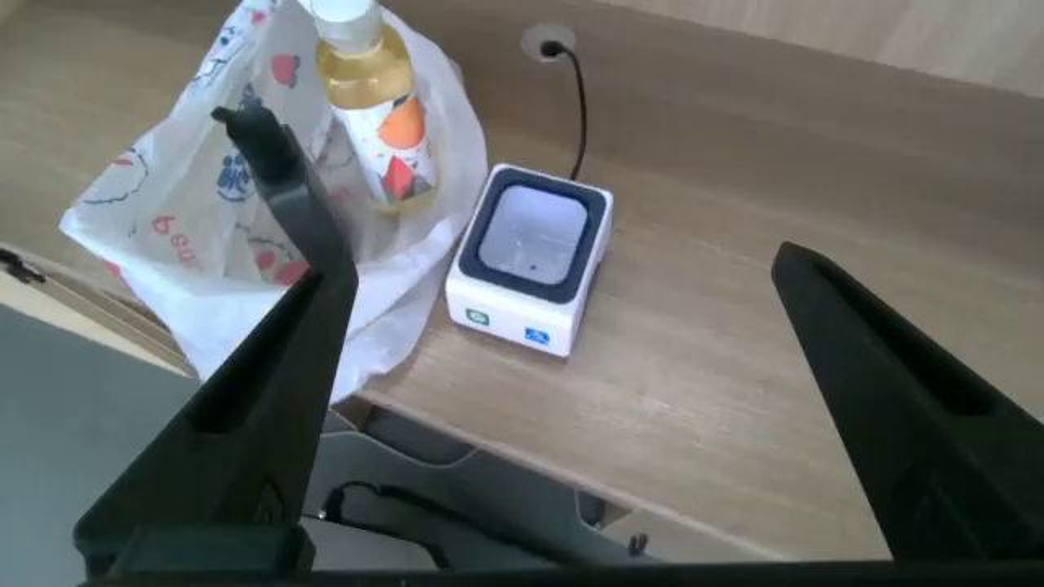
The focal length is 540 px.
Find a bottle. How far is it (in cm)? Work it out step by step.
Pixel: (364, 67)
Endpoints: (336, 112), (415, 86)
Apparent size = sqrt((415 - 336)**2 + (112 - 86)**2) = 83 px
Real size ~ 5.5 cm
Depth = focal length * real size / apparent size = 540 * 5.5 / 83 = 35.8 cm
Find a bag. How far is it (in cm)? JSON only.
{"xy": [168, 217], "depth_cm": 39.1}
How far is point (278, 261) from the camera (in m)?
0.440
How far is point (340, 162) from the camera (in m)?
0.484
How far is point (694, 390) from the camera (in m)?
0.378
